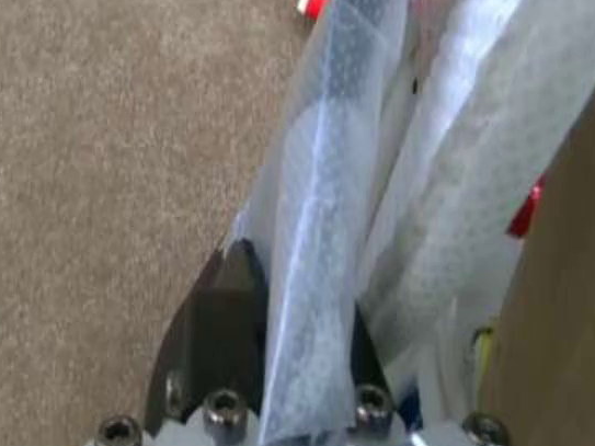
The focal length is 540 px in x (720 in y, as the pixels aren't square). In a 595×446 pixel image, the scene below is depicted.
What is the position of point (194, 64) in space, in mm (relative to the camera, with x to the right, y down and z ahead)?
(-82, -94, 424)

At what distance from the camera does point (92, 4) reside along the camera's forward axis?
40.8cm

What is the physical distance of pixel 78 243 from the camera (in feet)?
1.104

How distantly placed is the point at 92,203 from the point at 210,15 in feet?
0.543

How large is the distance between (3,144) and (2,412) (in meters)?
0.139

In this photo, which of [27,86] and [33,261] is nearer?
[33,261]

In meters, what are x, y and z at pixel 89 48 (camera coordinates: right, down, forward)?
(-0.156, -0.099, 0.393)

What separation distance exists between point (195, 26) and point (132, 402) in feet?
0.778

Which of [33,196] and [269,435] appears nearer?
[269,435]

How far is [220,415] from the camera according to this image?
96mm

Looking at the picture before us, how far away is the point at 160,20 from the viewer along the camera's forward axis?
42.7cm

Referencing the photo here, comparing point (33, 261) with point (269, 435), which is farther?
point (33, 261)

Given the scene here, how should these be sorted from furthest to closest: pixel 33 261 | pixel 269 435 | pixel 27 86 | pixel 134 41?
pixel 134 41, pixel 27 86, pixel 33 261, pixel 269 435

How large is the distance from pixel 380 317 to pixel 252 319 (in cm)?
3.3

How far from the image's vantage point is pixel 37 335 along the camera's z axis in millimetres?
306

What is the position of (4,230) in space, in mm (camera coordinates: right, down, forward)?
(-187, 3, 320)

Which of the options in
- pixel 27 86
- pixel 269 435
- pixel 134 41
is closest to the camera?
pixel 269 435

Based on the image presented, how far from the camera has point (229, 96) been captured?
16.72 inches

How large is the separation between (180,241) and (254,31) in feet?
0.542

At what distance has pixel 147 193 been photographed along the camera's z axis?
14.50 inches

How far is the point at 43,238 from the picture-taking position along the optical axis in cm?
32.9

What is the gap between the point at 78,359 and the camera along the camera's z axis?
1.019 feet

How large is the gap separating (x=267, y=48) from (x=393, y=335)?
350 mm
